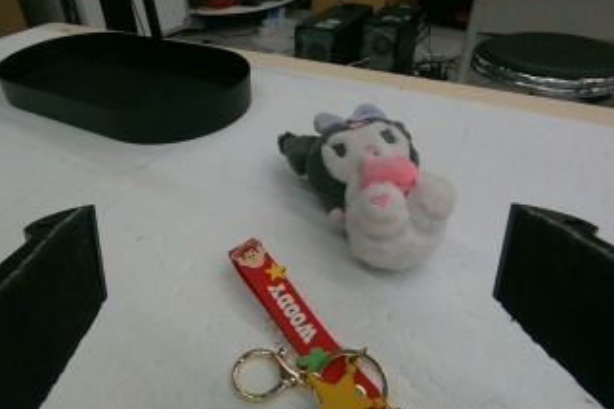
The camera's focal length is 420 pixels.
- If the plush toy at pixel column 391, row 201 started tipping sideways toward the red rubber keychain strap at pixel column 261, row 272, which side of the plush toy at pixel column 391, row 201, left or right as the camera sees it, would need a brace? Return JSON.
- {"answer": "left"}
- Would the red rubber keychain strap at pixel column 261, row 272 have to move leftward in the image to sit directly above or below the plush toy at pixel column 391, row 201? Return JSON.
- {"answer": "no"}
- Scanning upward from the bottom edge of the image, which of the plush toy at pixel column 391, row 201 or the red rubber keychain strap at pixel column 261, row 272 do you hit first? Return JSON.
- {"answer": "the red rubber keychain strap"}
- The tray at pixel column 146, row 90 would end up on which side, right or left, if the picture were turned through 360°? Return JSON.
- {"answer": "left"}
